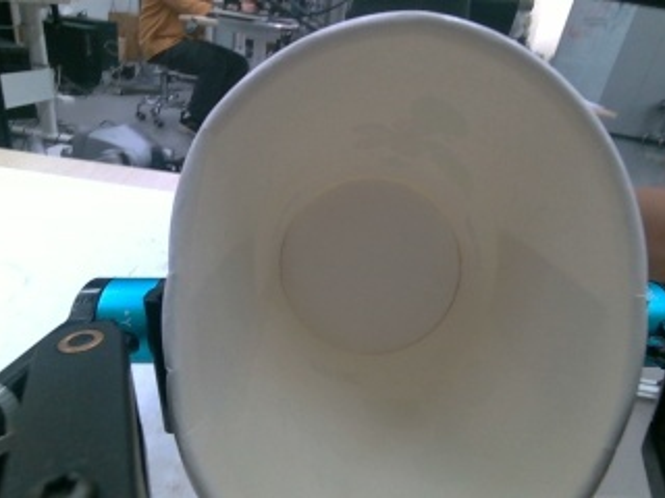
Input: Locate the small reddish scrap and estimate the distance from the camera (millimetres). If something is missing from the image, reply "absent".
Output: absent
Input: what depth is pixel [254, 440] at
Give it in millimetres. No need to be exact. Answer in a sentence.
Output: Relative to the camera, pixel [254, 440] sits at a depth of 83 millimetres.
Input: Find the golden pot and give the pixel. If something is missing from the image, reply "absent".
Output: absent
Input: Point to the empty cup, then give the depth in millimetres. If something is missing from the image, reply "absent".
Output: [370, 258], 111 millimetres
